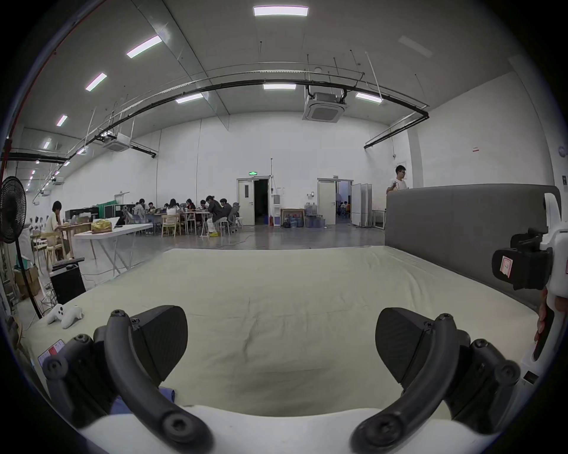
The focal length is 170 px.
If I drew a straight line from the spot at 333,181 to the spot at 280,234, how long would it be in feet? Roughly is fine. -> approximately 13ft
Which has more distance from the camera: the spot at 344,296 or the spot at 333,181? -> the spot at 333,181
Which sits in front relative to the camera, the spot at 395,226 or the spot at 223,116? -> the spot at 395,226
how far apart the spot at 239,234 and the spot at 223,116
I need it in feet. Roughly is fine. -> approximately 17ft
